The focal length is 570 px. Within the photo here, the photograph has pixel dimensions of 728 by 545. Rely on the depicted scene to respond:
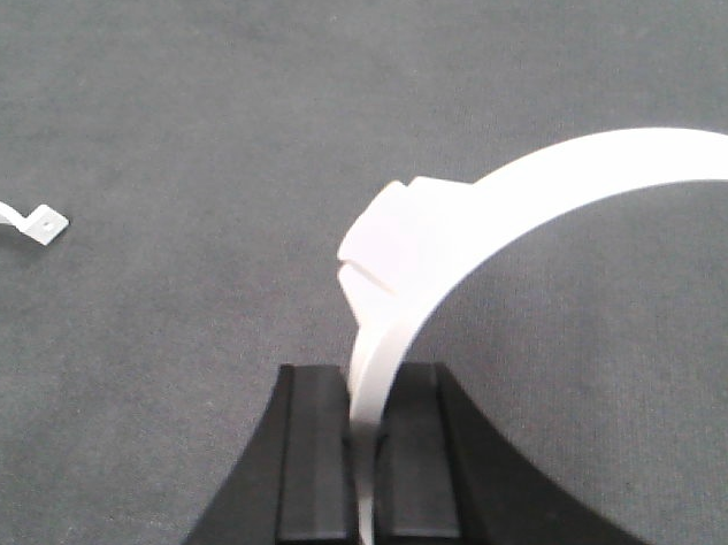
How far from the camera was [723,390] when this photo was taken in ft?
1.031

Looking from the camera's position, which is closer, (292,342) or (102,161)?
(292,342)

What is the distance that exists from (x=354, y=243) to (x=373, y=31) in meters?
0.450

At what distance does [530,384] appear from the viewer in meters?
0.333

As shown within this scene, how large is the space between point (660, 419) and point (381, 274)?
0.894ft

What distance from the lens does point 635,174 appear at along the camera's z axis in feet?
0.321

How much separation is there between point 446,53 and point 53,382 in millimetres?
390

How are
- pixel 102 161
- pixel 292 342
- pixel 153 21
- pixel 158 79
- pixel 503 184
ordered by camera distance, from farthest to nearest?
pixel 153 21 → pixel 158 79 → pixel 102 161 → pixel 292 342 → pixel 503 184

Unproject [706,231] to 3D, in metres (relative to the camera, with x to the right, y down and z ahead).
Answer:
(0.216, -0.026, 0.361)

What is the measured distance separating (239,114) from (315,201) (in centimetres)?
12.2

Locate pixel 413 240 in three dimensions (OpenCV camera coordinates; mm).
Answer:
(9, -6, 101)

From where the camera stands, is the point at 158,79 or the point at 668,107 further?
the point at 158,79

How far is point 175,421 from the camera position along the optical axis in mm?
352

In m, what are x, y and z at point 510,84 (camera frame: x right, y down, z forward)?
(0.116, -0.150, 0.451)

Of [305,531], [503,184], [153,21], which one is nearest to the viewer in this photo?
[305,531]

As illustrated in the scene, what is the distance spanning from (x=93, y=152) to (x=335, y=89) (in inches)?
8.36

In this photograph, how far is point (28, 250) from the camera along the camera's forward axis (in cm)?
44.0

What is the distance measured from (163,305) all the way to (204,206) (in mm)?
85

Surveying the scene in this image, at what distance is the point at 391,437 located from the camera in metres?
0.094

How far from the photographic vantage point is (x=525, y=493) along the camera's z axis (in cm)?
7.5

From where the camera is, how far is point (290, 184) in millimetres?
433

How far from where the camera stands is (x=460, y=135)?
432 mm

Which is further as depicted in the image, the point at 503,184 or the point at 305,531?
the point at 503,184
